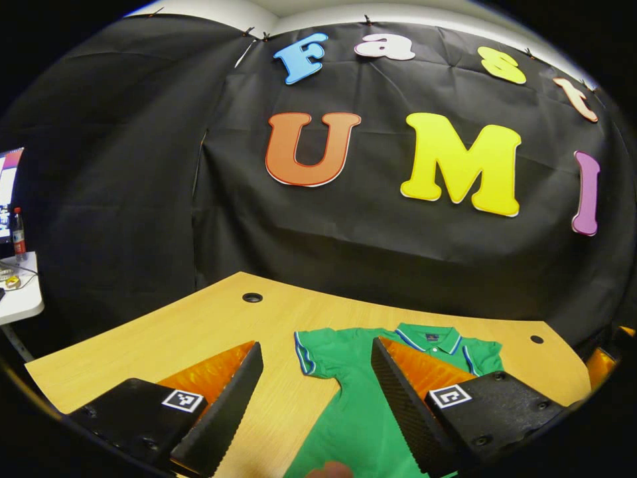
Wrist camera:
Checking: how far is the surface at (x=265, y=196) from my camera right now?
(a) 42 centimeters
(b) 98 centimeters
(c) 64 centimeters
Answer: c
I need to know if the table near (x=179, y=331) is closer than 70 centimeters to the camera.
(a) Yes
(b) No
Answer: a
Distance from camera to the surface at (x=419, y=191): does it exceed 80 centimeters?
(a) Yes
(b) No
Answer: b
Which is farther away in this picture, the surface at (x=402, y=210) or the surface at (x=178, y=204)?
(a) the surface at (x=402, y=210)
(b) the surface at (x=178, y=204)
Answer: b
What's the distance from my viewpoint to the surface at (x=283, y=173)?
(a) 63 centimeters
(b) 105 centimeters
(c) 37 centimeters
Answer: a
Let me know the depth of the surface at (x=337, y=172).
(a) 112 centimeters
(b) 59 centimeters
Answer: b
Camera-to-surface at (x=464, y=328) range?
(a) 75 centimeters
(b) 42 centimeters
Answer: b
